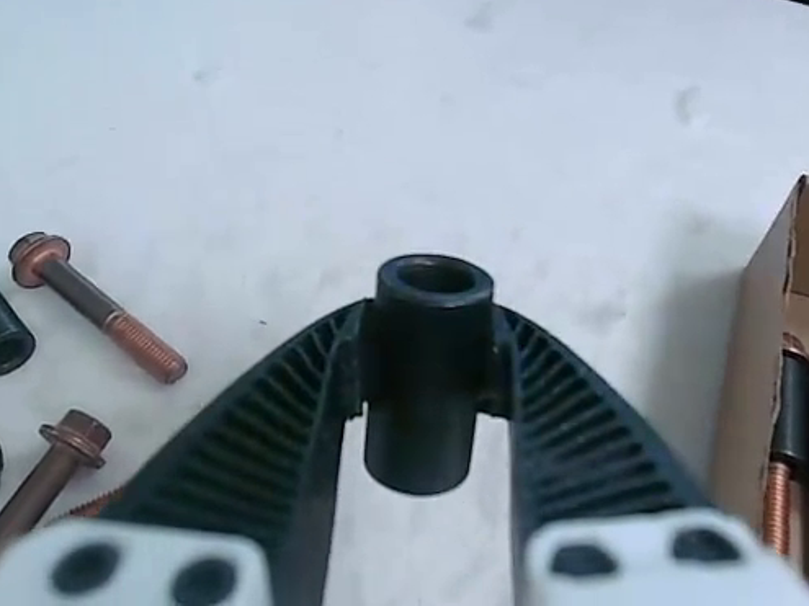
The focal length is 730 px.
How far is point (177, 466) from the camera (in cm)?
9.0
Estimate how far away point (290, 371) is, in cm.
11.0
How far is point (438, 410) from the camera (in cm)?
12.2
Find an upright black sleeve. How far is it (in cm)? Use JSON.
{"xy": [429, 379], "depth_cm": 11.9}
